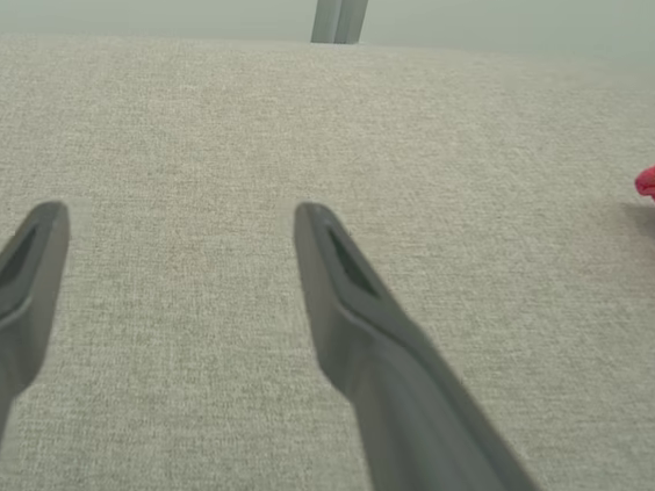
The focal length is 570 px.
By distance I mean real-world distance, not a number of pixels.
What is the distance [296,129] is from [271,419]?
6.86 inches

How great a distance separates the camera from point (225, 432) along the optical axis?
0.184 meters

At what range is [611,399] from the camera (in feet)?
0.750

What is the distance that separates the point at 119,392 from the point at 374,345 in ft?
0.417

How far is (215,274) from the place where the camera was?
227 mm

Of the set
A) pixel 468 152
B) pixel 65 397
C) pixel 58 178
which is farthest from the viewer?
pixel 468 152

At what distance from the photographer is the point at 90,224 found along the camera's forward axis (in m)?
0.231

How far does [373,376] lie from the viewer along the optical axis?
0.083m

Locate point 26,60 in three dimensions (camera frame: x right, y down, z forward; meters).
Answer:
(-0.194, -0.122, 0.335)

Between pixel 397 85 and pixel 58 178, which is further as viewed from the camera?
pixel 397 85

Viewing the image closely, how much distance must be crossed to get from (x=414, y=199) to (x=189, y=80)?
160mm

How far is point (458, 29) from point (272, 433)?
0.721 metres

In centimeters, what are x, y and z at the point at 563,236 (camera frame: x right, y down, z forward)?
(10.1, -0.5, 28.7)

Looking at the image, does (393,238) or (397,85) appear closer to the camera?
(393,238)

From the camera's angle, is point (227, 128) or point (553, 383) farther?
point (227, 128)

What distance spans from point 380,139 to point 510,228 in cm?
8.0

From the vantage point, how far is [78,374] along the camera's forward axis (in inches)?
7.18

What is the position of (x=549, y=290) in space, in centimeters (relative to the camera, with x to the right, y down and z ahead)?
(8.5, 1.7, 26.0)

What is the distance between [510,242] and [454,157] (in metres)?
0.064

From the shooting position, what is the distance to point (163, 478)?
169 mm

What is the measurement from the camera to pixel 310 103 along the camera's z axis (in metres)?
0.345

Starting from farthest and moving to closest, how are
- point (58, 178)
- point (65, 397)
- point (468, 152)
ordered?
1. point (468, 152)
2. point (58, 178)
3. point (65, 397)

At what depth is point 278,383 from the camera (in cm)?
20.1
